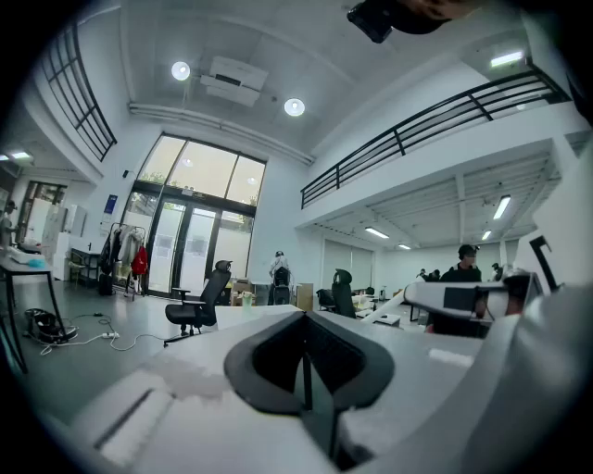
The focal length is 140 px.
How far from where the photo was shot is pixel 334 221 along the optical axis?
3.966 m

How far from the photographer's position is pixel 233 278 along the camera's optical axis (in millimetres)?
3297

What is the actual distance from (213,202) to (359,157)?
361.9 cm

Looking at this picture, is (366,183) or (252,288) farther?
(252,288)

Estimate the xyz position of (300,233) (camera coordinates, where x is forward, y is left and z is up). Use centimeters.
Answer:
(415.5, -2.9, 18.4)

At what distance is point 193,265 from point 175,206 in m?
1.532

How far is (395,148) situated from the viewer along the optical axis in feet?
6.313

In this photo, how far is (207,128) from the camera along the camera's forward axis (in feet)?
9.356

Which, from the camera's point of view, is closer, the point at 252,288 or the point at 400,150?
the point at 400,150

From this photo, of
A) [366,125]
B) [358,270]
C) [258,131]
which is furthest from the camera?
[358,270]

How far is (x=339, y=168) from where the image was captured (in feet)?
9.923

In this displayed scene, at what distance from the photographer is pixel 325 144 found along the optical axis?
143.45 inches

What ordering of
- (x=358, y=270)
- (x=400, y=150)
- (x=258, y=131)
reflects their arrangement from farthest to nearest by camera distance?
(x=358, y=270)
(x=258, y=131)
(x=400, y=150)

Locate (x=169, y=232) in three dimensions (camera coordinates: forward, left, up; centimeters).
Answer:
(264.1, 313.7, 17.2)

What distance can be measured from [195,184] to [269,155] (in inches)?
89.52

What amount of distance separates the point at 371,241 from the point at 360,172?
3782 millimetres

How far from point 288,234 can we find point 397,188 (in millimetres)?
2874

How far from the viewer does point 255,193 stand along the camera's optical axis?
3.861m

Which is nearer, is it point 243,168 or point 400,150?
point 400,150

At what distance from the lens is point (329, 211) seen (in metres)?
2.911

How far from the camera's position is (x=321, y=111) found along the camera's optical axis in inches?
123.67

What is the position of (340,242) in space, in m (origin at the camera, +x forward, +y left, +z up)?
(4.910, -1.465, -0.078)

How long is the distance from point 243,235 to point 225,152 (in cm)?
263.4
